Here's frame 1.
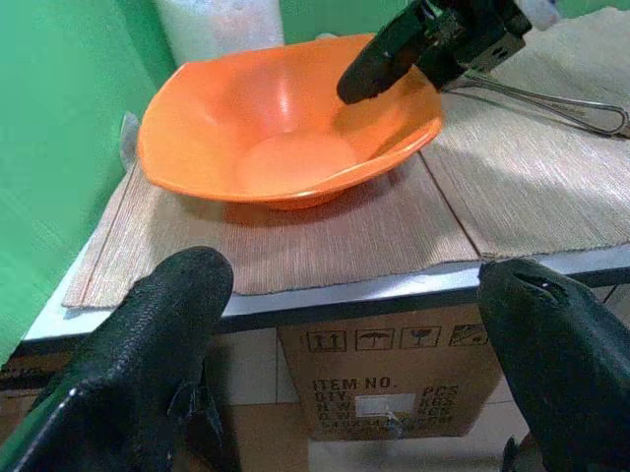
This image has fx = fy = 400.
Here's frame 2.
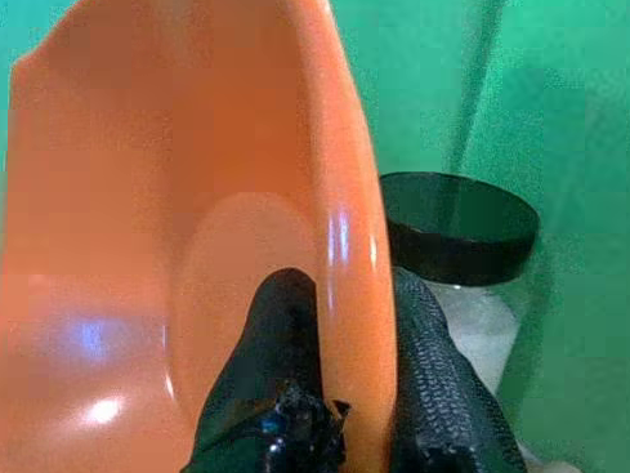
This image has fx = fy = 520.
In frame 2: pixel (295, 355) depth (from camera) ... 6 centimetres
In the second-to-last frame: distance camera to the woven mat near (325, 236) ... 26 centimetres
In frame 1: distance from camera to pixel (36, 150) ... 25 centimetres
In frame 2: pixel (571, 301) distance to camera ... 34 centimetres
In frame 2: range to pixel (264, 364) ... 6 centimetres
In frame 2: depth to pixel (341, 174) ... 6 centimetres
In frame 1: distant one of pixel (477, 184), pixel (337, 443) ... pixel (337, 443)
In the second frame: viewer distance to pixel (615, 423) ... 33 centimetres
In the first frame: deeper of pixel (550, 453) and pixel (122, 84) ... pixel (122, 84)
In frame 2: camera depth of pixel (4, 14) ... 26 centimetres
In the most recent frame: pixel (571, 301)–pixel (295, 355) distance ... 33 centimetres
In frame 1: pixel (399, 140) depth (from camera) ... 25 centimetres
